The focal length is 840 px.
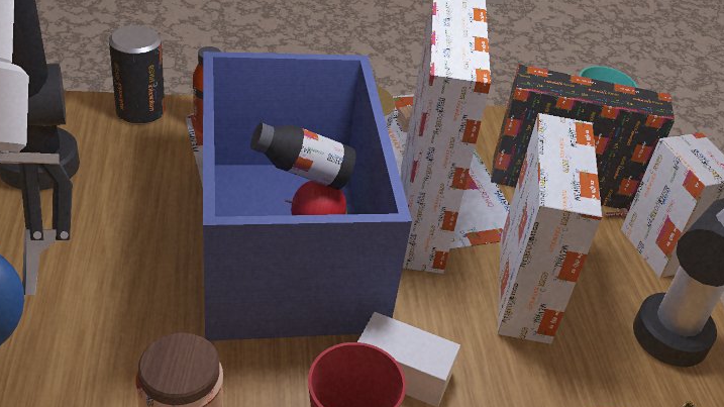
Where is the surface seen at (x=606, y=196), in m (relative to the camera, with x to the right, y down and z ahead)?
(0.331, -0.010, 1.127)

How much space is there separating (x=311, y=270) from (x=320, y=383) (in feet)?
0.38

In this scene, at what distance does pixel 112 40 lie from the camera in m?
1.09

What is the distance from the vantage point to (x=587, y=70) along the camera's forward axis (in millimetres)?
1247

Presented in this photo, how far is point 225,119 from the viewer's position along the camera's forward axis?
1.06 m

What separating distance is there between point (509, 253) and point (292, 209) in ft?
0.83

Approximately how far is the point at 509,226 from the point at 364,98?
0.23 metres

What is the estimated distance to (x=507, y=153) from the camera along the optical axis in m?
1.11

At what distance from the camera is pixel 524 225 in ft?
2.92

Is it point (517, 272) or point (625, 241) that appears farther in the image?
point (625, 241)

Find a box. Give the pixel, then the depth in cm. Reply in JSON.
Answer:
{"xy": [597, 102], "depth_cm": 104.1}

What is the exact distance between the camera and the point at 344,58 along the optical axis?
1.03 meters

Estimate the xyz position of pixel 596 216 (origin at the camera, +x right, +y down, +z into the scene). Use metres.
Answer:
(0.230, 0.013, 0.816)

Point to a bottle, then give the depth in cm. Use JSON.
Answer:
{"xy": [305, 154], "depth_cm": 88.4}

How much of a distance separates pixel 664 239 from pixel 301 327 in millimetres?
463

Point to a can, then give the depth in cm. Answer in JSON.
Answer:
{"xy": [137, 74], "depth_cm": 110.3}

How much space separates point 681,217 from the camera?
99.1cm

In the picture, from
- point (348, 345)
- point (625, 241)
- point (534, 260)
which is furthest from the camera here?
point (625, 241)

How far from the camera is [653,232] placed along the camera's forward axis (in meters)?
1.04
